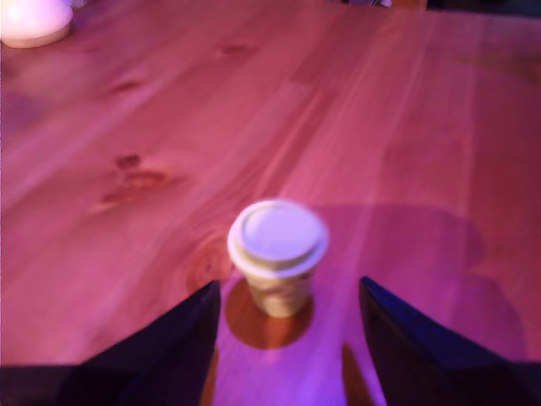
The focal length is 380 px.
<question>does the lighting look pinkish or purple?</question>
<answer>yes, pinkish-purple</answer>
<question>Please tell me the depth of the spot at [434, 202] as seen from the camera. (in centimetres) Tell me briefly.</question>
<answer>20.0 cm or so.</answer>
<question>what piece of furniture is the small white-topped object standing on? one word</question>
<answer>table</answer>
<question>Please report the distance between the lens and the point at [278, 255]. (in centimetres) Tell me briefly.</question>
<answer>I'd estimate 12.3 cm.</answer>
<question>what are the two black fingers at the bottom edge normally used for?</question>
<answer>gripping objects</answer>
